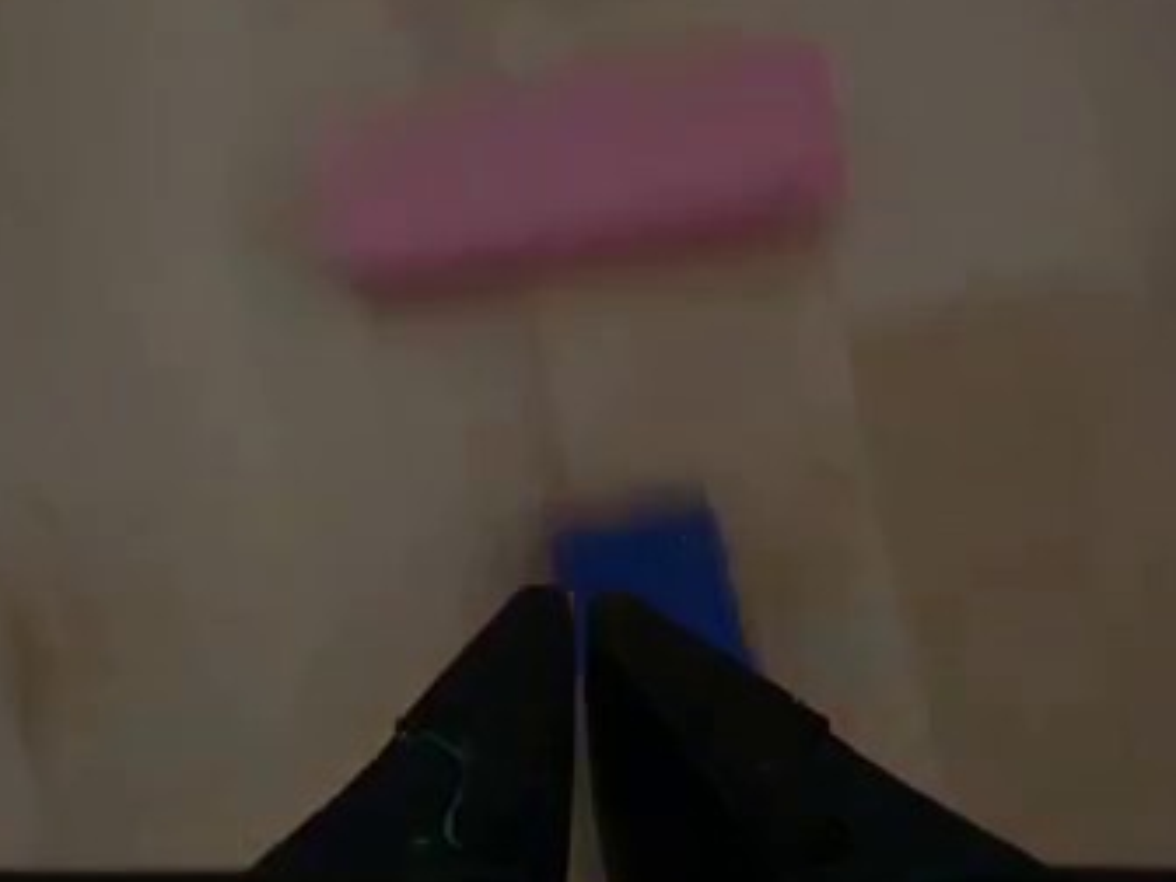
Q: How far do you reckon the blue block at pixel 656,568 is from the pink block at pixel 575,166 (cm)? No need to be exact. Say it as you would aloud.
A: Six centimetres.
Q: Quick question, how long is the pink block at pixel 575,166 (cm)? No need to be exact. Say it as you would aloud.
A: Eight centimetres.
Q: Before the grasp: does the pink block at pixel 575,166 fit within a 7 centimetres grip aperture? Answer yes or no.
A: Yes.
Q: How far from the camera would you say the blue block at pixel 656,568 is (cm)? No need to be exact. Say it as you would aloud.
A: Sixteen centimetres.
